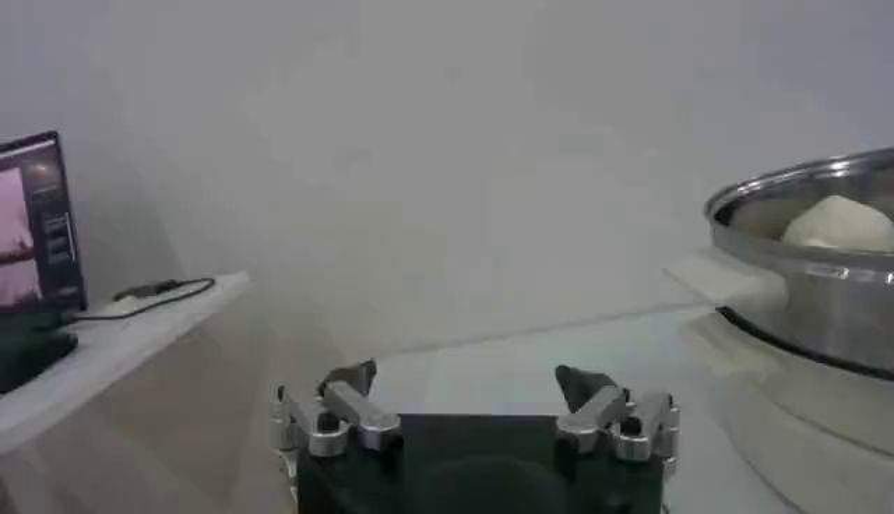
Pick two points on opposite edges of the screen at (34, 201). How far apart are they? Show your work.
Actual size ≈ 24.9 cm
Edges: (29, 136), (44, 312)
Size in pixels = sqrt((44 - 29)^2 + (312 - 136)^2) = 177 px
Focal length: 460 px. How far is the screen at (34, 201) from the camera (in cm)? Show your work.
Distance = focal length * actual size / size in pixels = 460 * 24.9 / 177 = 64.7 cm
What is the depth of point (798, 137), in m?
0.581
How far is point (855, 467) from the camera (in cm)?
29.0
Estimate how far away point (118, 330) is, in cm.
51.8
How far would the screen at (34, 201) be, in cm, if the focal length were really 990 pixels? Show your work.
Distance = focal length * actual size / size in pixels = 990 * 24.9 / 177 = 139.3 cm
